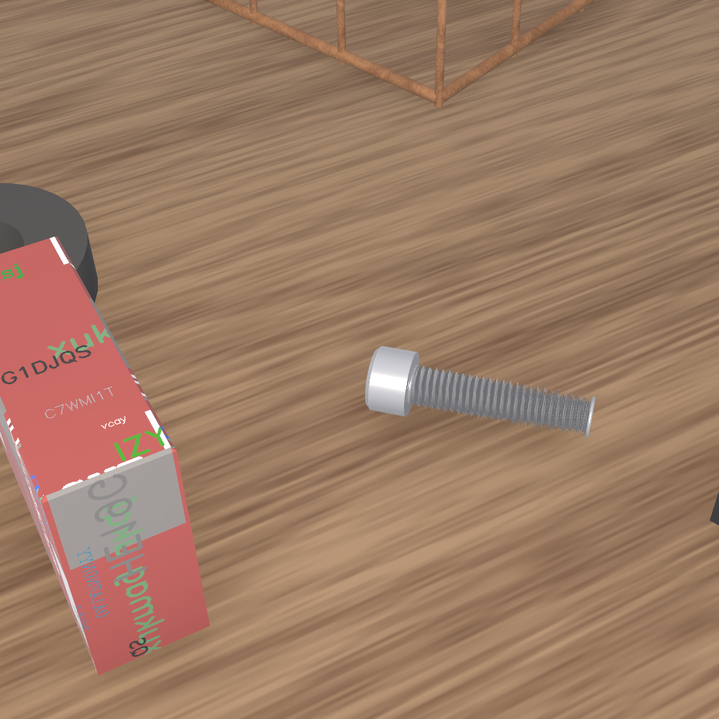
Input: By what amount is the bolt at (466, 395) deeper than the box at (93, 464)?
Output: 8.7cm.
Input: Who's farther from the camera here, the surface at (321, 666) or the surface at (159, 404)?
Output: The surface at (159, 404).
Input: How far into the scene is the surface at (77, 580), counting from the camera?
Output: 25.4cm.
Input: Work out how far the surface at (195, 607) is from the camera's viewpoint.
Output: 28.1cm.
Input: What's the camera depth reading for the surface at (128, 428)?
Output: 24.6cm.
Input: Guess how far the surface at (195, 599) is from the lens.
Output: 27.9cm.
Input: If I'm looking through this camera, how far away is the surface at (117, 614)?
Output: 26.8cm.
